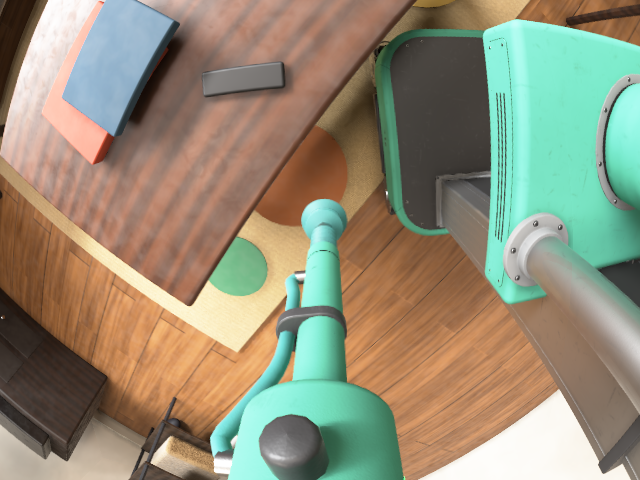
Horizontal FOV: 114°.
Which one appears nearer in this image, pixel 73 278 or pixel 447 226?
pixel 447 226

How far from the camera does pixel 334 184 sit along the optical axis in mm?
1035

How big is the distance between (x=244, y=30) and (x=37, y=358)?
6.691 ft

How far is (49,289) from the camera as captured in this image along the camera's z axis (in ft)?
4.316

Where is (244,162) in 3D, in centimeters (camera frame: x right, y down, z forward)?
(-12.9, -13.3, 53.0)

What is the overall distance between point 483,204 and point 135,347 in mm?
1674

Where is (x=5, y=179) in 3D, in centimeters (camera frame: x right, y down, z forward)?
(-159.6, -30.7, 105.4)

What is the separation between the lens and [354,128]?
96.3cm

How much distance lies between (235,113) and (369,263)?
0.811 m

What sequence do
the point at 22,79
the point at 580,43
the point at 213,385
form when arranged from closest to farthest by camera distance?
the point at 580,43 → the point at 22,79 → the point at 213,385

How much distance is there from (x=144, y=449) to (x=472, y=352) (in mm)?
2110

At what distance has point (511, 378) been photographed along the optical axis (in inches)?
57.58

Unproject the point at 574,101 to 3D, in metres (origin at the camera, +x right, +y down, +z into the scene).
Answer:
(0.260, -0.142, 0.235)

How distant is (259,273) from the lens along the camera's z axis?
3.884ft

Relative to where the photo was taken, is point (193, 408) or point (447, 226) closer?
point (447, 226)

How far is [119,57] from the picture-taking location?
395 millimetres

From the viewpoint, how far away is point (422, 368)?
55.50 inches

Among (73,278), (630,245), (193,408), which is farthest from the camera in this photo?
(193,408)

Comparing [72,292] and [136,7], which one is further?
[72,292]

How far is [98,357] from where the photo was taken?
4.936ft

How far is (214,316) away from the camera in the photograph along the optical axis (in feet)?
4.234

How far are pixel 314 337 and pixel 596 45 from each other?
391 mm

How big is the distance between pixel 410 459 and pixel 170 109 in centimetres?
238.7
